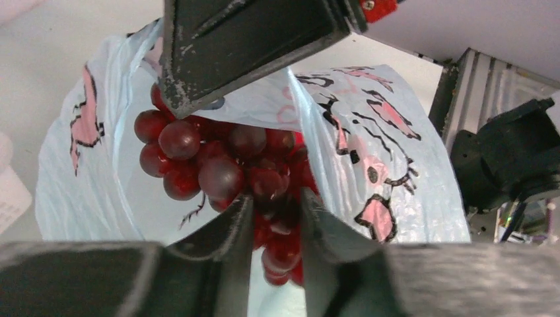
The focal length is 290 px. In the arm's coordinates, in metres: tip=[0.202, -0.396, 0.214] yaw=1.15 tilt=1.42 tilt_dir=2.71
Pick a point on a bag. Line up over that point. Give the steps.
Bag: pixel (382, 170)
Spot straight below the gripper: (278, 195)
Error right in the image ≈ 0.050 m
Error up in the image ≈ 0.007 m
Image right, in the arm's axes = (cos(yaw), sin(yaw)) = (cos(1.15), sin(1.15)) = (0.408, 0.913)
Image up, in the arm's axes = (-sin(yaw), cos(yaw)) = (-0.913, 0.408)
Move = error right × image right + error up × image up = 0.050 × (0.408, 0.913) + 0.007 × (-0.913, 0.408) = (0.014, 0.049) m
New position = tip + move = (0.202, -0.396) + (0.014, 0.049) = (0.216, -0.347) m
Distance to move = √(0.014² + 0.049²) = 0.051 m
Lined up before moving (within 0.02 m)? 0.051 ≥ 0.02, so no
